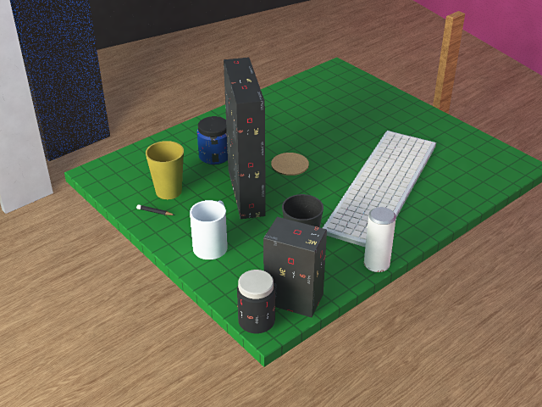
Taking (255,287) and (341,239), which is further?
(341,239)

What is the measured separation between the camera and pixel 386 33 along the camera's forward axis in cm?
425.7

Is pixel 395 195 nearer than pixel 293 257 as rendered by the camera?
No

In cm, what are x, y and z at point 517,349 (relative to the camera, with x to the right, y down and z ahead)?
(79.5, 47.2, 245.2)

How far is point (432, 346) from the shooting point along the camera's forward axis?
2463 mm

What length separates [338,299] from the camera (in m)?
1.482

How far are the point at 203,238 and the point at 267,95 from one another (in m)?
0.683

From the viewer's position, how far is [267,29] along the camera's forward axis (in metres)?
4.301

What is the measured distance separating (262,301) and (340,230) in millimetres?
331

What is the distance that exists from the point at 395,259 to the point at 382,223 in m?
0.145

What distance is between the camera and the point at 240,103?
1495 millimetres

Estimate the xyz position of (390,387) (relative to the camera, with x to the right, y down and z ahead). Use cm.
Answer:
(36.8, 56.6, 233.3)

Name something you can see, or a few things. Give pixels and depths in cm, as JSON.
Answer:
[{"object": "can", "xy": [379, 239], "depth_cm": 148.3}, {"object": "cup", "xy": [166, 171], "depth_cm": 167.3}]

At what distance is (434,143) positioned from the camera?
1.885 m

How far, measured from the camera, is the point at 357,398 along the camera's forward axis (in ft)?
7.557

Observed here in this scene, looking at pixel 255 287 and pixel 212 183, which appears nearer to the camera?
pixel 255 287

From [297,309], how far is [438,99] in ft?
6.625

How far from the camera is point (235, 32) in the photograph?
4.268 meters
